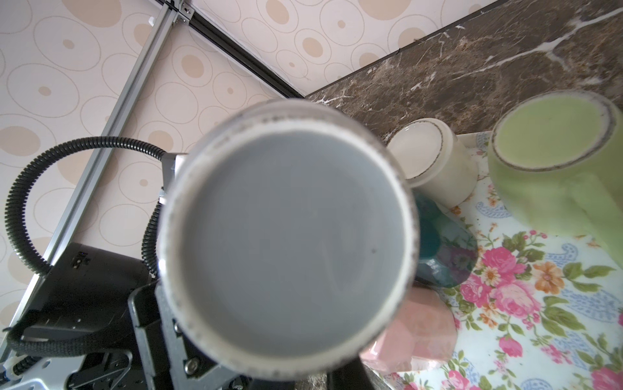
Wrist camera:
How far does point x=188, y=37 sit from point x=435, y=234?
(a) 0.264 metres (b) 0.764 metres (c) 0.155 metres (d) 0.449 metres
b
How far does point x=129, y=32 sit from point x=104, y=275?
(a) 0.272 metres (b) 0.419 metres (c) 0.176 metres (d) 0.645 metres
d
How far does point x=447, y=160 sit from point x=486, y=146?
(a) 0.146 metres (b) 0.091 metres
b
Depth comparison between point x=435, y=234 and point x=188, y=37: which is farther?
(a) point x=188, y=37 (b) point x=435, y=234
a
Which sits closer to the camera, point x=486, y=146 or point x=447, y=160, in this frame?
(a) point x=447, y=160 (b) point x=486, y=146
a
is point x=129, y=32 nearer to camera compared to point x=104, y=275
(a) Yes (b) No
b
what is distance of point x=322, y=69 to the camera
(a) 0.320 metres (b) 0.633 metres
b
